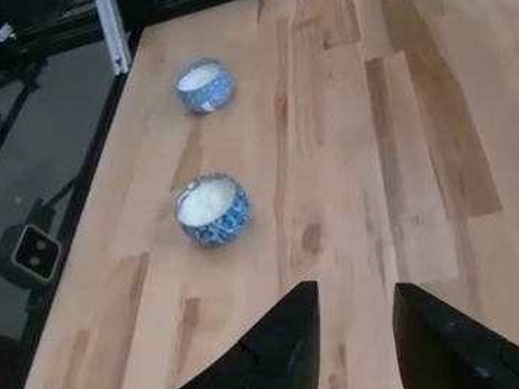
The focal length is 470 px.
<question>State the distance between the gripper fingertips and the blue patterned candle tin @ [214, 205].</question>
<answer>I estimate 31.2 cm.</answer>
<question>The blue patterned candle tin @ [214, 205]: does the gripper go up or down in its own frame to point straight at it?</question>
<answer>The gripper should go down.</answer>
